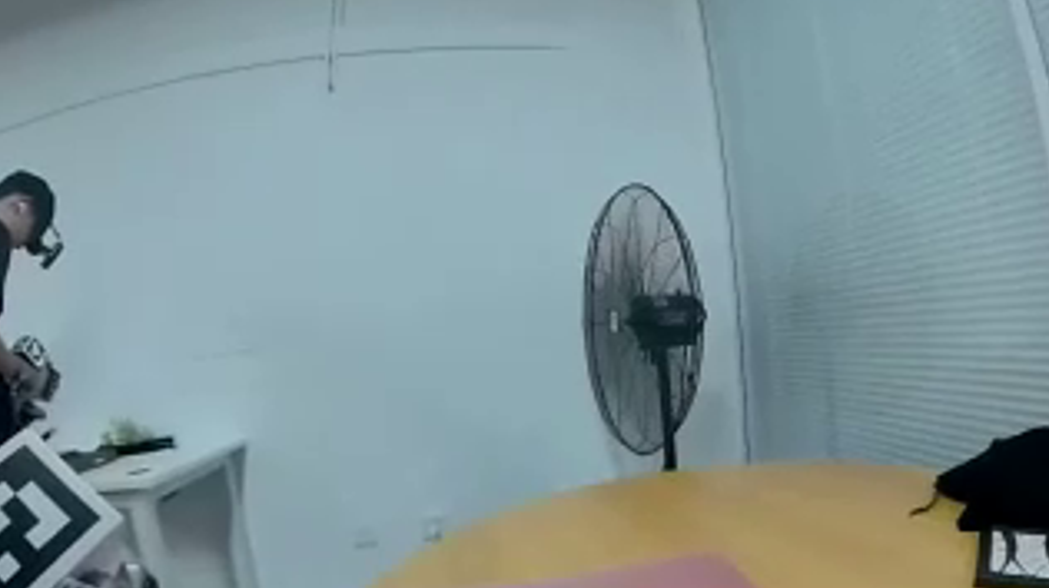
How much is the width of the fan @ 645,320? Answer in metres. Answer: Close to 0.33 m.
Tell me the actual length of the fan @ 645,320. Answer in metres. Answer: That's around 0.77 m.
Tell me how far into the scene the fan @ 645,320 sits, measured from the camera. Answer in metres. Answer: I'd estimate 1.39 m.
